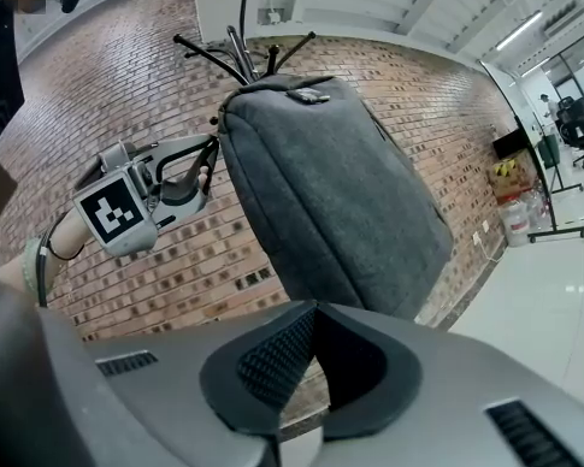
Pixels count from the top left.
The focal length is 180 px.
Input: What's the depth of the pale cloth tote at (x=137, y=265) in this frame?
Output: I can't tell, because I don't see any pale cloth tote.
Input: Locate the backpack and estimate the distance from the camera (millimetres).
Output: (x=334, y=201), 174 mm
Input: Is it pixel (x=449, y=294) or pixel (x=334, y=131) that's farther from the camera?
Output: Pixel (x=449, y=294) is further away.
